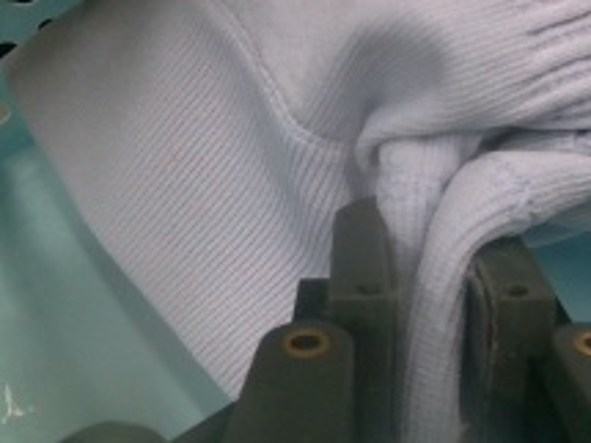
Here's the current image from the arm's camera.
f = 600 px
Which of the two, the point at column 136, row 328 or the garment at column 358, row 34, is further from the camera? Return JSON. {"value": "point at column 136, row 328"}
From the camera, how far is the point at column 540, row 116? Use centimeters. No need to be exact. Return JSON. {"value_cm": 9}
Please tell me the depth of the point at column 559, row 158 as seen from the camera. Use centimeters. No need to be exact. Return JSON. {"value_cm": 8}
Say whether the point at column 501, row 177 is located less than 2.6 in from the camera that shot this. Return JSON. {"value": false}
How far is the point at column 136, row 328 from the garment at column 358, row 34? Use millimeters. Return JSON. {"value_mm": 114}
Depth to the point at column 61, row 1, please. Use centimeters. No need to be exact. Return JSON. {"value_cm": 18}
